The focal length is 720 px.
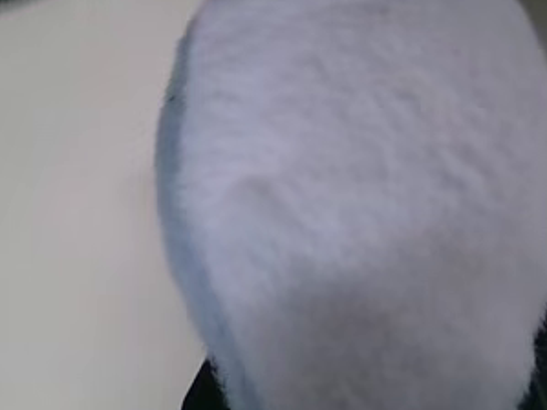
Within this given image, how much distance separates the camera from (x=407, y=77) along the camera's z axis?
0.206ft

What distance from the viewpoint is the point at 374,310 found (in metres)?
0.061

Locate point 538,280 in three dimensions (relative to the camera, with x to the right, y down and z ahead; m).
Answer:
(0.024, 0.007, 0.065)

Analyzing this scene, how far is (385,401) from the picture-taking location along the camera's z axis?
0.061 meters

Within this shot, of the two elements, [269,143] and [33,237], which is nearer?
[269,143]

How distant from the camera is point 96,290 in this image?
14.2 cm

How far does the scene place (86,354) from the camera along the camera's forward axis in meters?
0.142

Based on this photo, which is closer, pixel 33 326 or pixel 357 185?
pixel 357 185

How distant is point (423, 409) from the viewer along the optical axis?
0.203 feet

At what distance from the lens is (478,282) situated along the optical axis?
0.205 ft

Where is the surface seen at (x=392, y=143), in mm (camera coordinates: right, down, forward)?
(10, -5, 61)

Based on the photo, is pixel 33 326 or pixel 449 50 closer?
pixel 449 50

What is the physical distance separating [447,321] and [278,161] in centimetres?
2.0

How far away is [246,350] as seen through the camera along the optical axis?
62 mm

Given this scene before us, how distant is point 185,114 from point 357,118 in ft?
0.051

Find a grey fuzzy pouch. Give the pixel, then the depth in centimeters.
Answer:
[357, 213], 6.0 centimeters
